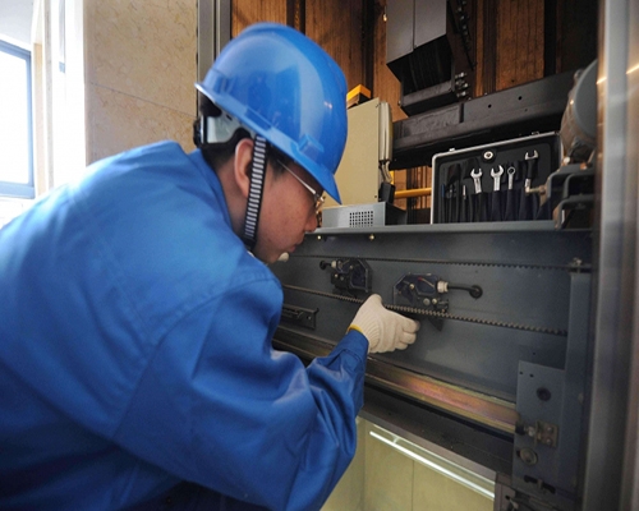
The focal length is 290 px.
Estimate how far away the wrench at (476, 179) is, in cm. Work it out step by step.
Edge pixels: (479, 168), (478, 193)
True size across the view ≈ 9.3 cm
Size in the image = √((479 - 478)² + (193 - 168)²) = 25 px
Distance = focal length · true size / size in the image = 290 · 9.3 / 25 = 107.9 cm
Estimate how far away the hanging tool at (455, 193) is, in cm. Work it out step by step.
Edge pixels: (454, 164), (454, 222)
True size across the view ≈ 22.7 cm
Size in the image = 222 - 164 = 58 px
Distance = focal length · true size / size in the image = 290 · 22.7 / 58 = 113.5 cm
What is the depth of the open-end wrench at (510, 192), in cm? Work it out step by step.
Edge pixels: (510, 165), (510, 220)
True size across the view ≈ 19.5 cm
Size in the image = 220 - 165 = 55 px
Distance = focal length · true size / size in the image = 290 · 19.5 / 55 = 102.8 cm
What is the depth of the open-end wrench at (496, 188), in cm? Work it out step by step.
Edge pixels: (497, 166), (497, 220)
True size across the view ≈ 19.7 cm
Size in the image = 220 - 166 = 54 px
Distance = focal length · true size / size in the image = 290 · 19.7 / 54 = 105.8 cm
